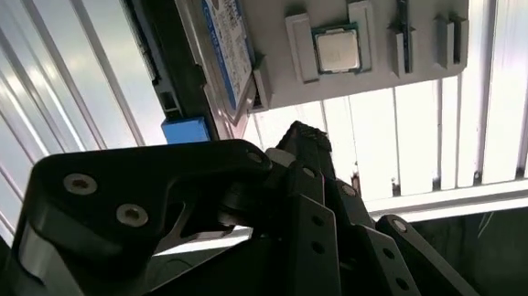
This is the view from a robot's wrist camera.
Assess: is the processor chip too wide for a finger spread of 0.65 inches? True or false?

True.

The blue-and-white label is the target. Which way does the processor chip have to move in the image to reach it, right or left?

Left.

